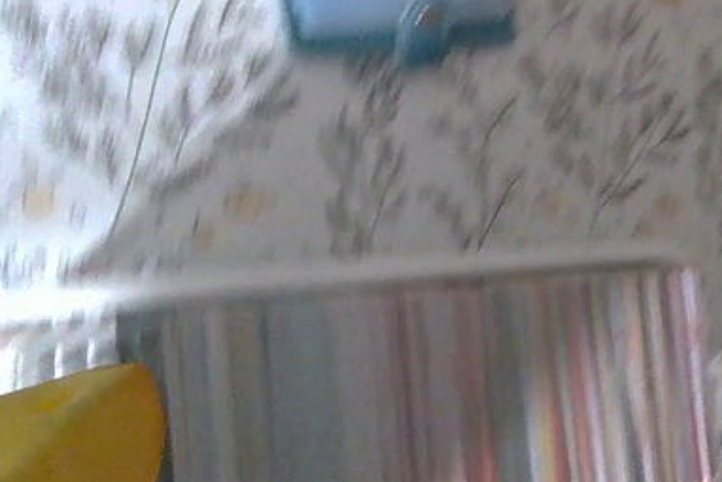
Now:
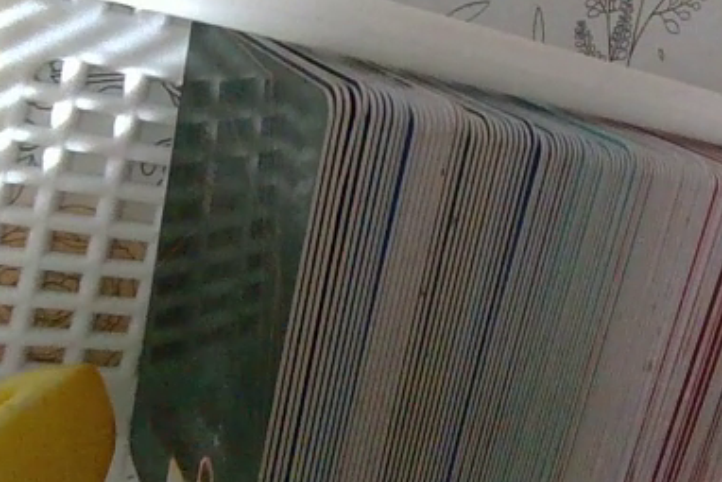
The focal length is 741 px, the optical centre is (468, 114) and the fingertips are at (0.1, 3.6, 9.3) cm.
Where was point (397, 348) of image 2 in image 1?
[228, 427]
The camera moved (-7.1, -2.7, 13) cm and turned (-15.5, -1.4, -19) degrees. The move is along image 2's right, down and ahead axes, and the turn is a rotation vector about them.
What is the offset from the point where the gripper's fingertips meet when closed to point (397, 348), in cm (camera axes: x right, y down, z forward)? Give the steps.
In image 1: (228, 427)
Lens distortion: small
Corrected for the turn = (228, 427) rotated by (15.5, 1.4, 19) degrees = (210, 128)
Parallax in y = 128 - 348 = -220 px
Pixels from centre = 128 - 114 = 14 px
Depth = (focal length · move down - pixels from centre · move ahead) / parallax = (741 · (-2.7) - 14 · 13) / (-220) = (-2000.7 - 182) / (-220) = -2182.7 / (-220) = 9.9 cm
Right of the camera = (x - centre x) · depth / focal length = (397 - 468) · 9.9 / 741 = -0.9 cm
Down from the camera = (y - centre y) · depth / focal length = (348 - 114) · 9.9 / 741 = 3.1 cm
From the fingertips = (right, down, depth) - fingertips = (-0.9, 3.1, 9.9) - (0.1, 3.6, 9.3) = (-1.0, -0.5, 0.6) cm
Would closing now pinch that exact spot? maybe
